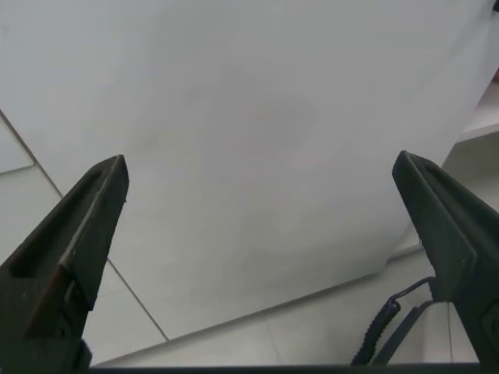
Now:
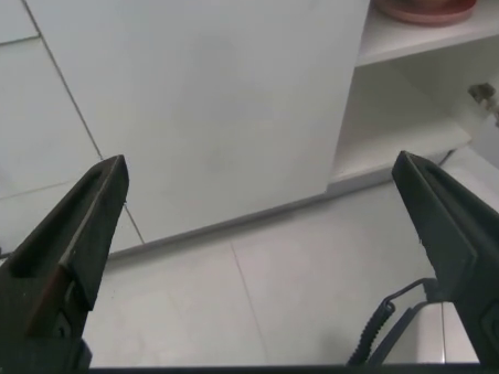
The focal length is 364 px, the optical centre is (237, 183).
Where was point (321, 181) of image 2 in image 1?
[376, 262]
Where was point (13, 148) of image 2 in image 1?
hidden
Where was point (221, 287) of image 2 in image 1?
out of view
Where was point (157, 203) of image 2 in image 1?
[180, 310]
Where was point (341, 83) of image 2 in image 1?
hidden
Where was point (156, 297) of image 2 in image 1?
out of view
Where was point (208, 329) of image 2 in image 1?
out of view
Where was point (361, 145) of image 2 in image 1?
hidden
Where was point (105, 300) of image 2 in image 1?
out of view
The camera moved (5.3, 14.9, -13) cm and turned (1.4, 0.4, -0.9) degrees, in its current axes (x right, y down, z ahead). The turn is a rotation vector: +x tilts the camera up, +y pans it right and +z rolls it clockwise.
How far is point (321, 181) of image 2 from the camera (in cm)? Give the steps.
Same point in image 1: (376, 262)
Lens distortion: small
Corrected for the turn = (376, 262) rotated by (-1.4, -0.4, 0.9) degrees = (373, 273)
Parallax in y = 273 - 181 = 92 px
Pixels from centre = 273 - 183 = 90 px
Depth = (focal length × move down - pixels from centre × move ahead) / parallax = (364 × 14.9 - 90 × (-13)) / 92 = (5423.6 - (-1170)) / 92 = 6593.6 / 92 = 71.7 cm
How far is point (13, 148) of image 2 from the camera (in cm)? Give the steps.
Same point in image 1: hidden, so can't triangulate
Depth ≈ 44.8 cm
